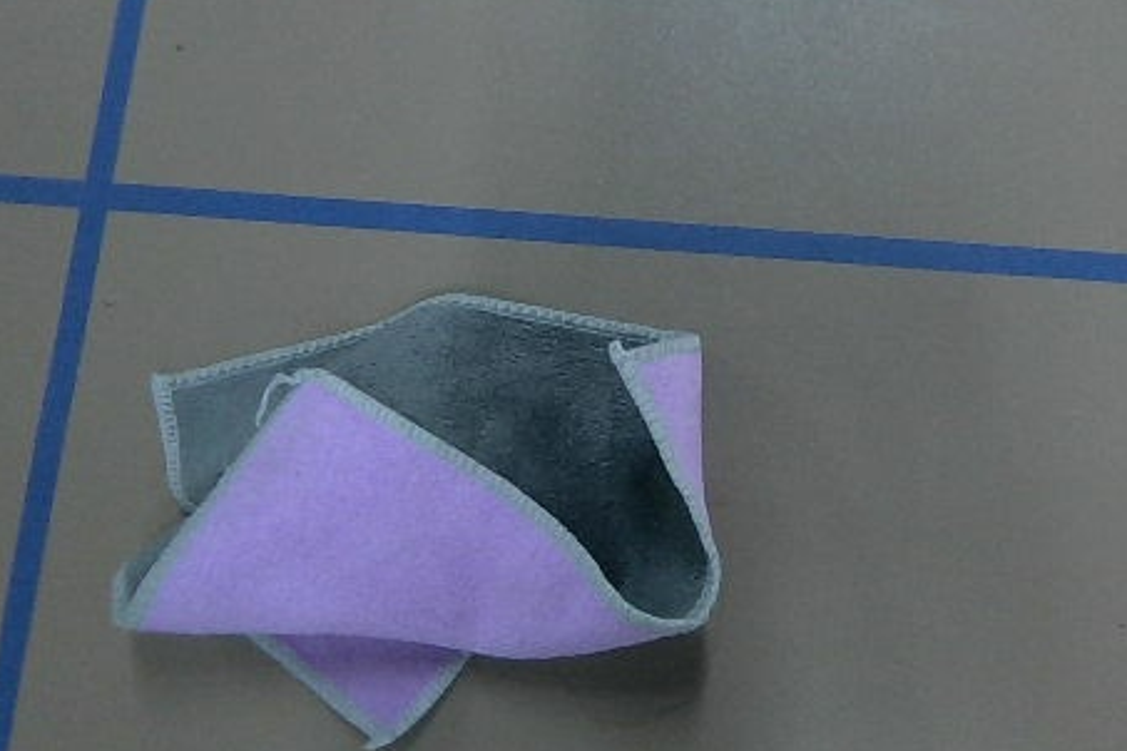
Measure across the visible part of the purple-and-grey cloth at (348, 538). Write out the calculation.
Actual size ≈ 18.7 cm
Opposite edges: (114, 605), (701, 439)
Size in the image = sqrt((701 - 114)^2 + (605 - 439)^2) = 610 px
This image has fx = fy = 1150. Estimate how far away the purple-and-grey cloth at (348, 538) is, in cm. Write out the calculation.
Depth = focal length * actual size / size in the image = 1150 * 18.7 / 610 = 35.3 cm
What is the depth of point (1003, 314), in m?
0.390
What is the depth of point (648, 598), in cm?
36.1
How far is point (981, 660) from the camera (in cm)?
37.0
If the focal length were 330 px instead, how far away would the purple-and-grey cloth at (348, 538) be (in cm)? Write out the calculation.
Depth = focal length * actual size / size in the image = 330 * 18.7 / 610 = 10.1 cm
